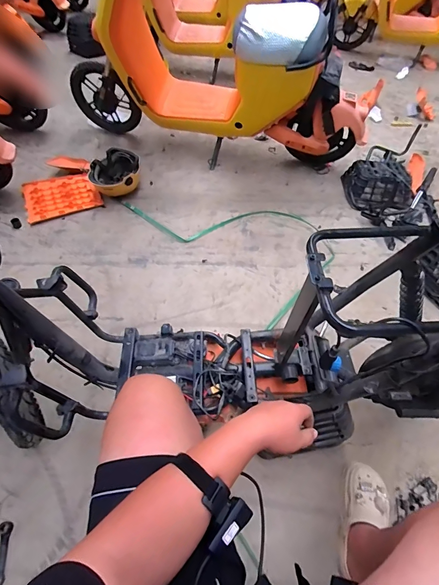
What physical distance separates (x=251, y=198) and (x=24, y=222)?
1.060 meters

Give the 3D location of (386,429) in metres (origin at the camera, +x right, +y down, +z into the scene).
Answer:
(0.501, 0.410, 1.007)

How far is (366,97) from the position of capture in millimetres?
2391

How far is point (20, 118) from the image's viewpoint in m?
2.052

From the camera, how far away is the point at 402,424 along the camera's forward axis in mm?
1015

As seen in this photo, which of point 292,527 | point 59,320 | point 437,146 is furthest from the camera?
point 437,146

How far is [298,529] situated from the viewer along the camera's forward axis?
866 mm

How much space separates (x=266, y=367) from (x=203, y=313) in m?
0.471

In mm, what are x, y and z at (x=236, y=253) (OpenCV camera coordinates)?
(73, -165, 1422)

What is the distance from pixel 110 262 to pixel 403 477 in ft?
3.999

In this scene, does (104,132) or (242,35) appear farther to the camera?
(104,132)

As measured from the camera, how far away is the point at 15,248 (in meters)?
1.334

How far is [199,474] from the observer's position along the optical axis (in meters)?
0.426

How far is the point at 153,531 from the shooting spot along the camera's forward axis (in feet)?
1.219

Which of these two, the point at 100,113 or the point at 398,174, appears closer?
the point at 398,174

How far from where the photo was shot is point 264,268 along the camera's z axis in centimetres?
139.1

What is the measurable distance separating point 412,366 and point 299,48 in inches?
50.41

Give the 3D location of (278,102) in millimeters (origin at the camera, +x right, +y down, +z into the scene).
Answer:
(267, -861, 1521)

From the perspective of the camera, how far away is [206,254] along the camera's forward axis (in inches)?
56.73

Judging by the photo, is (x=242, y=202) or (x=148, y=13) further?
(x=148, y=13)

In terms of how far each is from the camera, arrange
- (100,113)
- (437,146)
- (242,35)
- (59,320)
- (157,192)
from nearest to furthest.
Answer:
(59,320) < (242,35) < (157,192) < (100,113) < (437,146)

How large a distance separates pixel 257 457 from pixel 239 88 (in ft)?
5.011

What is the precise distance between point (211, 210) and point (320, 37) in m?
0.798
